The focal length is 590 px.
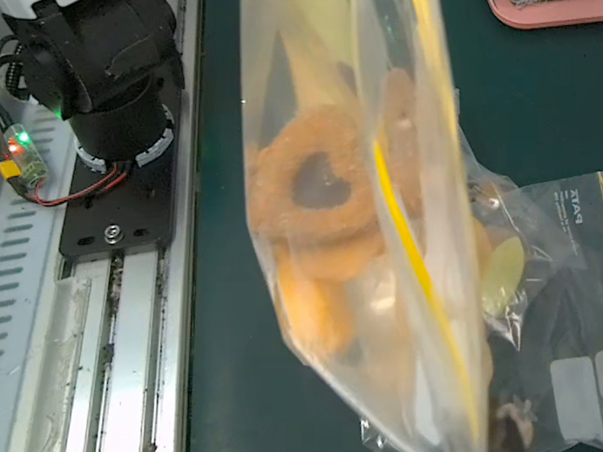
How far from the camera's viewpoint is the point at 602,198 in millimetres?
454

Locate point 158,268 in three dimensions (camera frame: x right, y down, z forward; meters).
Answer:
(-0.093, 0.024, 0.479)

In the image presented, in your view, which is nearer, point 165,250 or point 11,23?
point 11,23

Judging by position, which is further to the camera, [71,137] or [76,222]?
[71,137]

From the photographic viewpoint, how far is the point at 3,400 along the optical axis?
0.44m

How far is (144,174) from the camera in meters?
0.51

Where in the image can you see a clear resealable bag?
[342,65]

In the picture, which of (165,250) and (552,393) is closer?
(552,393)

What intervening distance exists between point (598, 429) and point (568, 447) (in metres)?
0.02

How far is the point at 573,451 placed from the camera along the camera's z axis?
375 millimetres

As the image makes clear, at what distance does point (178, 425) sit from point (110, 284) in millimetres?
111

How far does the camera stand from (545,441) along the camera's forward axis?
379 mm

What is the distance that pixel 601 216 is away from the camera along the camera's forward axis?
0.45 m

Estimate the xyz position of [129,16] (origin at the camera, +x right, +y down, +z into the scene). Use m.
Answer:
(-0.107, -0.131, 0.417)

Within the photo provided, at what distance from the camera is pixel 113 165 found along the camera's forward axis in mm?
511

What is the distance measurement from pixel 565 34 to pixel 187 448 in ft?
1.66

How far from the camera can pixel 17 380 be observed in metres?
0.45

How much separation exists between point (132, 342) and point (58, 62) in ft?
0.57
